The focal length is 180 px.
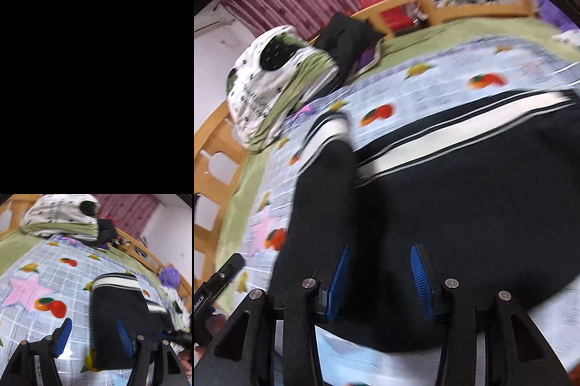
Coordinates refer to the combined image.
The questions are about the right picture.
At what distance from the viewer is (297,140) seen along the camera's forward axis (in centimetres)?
49.6

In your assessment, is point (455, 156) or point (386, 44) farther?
point (386, 44)

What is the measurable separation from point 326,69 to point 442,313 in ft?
2.366

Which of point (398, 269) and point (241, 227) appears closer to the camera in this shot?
point (398, 269)

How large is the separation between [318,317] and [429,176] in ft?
0.607

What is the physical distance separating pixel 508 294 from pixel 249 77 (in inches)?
36.13

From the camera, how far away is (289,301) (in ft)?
0.193

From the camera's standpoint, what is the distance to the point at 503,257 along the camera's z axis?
13.4 centimetres

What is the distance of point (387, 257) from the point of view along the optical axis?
0.608 ft

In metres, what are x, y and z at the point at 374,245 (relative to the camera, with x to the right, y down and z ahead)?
(-0.014, 0.059, 0.200)

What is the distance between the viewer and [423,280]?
84 millimetres

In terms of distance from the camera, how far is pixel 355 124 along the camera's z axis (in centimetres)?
38.2

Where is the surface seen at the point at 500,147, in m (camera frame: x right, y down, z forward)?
(0.133, -0.056, 0.181)

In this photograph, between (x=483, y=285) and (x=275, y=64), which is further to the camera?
(x=275, y=64)

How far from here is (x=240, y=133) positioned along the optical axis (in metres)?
0.699

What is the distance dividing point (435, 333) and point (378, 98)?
1.440ft

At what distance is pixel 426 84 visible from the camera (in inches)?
13.19
